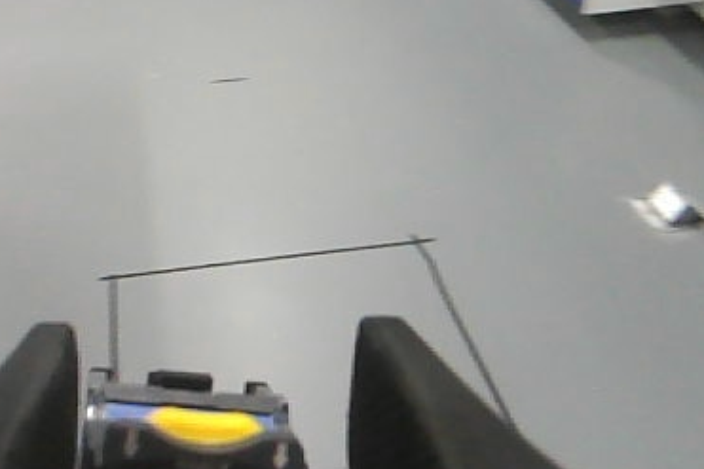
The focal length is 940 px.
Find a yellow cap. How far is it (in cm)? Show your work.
Location: (207, 428)
Endpoints: (150, 422), (261, 432)
Size in the image = sqrt((261 - 150)^2 + (432 - 422)^2) = 111 px
Physical size ≈ 1.6 cm
Depth = focal length * physical size / size in the image = 940 * 1.6 / 111 = 13.5 cm
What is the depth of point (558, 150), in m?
2.028
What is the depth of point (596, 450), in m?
1.367
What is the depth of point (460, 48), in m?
2.462
